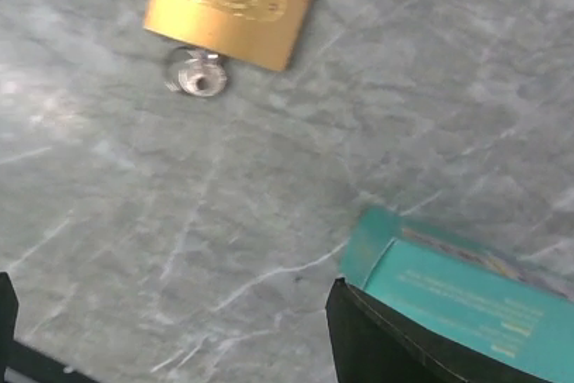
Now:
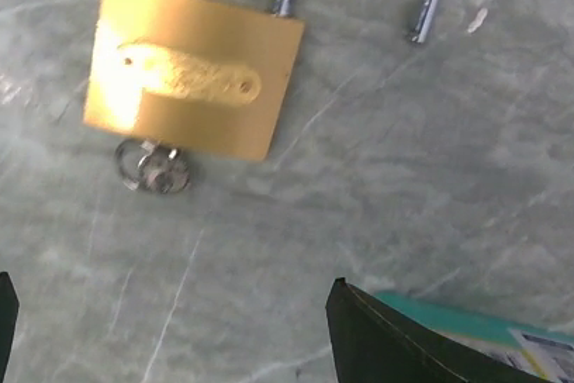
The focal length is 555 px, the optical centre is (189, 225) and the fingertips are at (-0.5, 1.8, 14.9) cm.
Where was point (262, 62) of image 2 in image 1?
out of view
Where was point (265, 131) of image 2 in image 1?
[285, 46]
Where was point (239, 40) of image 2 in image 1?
out of view
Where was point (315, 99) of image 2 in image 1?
[328, 30]
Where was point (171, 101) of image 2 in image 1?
[216, 13]
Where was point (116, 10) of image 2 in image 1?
out of view
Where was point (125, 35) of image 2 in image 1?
out of view
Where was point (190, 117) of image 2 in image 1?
[229, 28]
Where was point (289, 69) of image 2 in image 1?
out of view
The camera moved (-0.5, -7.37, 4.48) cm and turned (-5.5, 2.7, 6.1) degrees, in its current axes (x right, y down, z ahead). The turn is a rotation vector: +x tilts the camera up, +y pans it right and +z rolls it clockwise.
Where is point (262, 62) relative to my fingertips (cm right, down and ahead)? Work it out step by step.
Same point in image 1: out of view, so can't triangulate
Estimated depth: about 18.3 cm
Right of the camera = (x - centre x) * depth / focal length = (262 - 189) * 18.3 / 555 = 2.4 cm
Down from the camera = (y - centre y) * depth / focal length = (62 - 225) * 18.3 / 555 = -5.4 cm
From the fingertips = (right, down, depth) - fingertips = (2.4, -5.4, 18.3) - (-0.5, 1.8, 14.9) = (2.9, -7.2, 3.4) cm
Would closing now pinch that exact spot? no
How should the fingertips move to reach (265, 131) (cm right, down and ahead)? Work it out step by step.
Same point in image 1: (285, 46)
Lens distortion: small
Without the rotation = (285, 46) rotated by (5.5, -2.7, -6.1) degrees = (238, -22)
Disparity in y = -22 - 131 = -153 px
Pixels from centre = -22 - 225 = -247 px
Depth = (focal length * move down - pixels from centre * move ahead) / disparity = (555 * (-7.37) - (-247) * 4.48) / (-153) = (-4090.35 - (-1106.56)) / (-153) = -2983.79 / (-153) = 19.5 cm
Right of the camera = (x - centre x) * depth / focal length = (265 - 189) * 19.5 / 555 = 2.7 cm
Down from the camera = (y - centre y) * depth / focal length = (131 - 225) * 19.5 / 555 = -3.3 cm
From the fingertips = (right, down, depth) - fingertips = (2.7, -3.3, 19.5) - (-0.5, 1.8, 14.9) = (3.2, -5.1, 4.6) cm
Would closing now pinch that exact spot? no
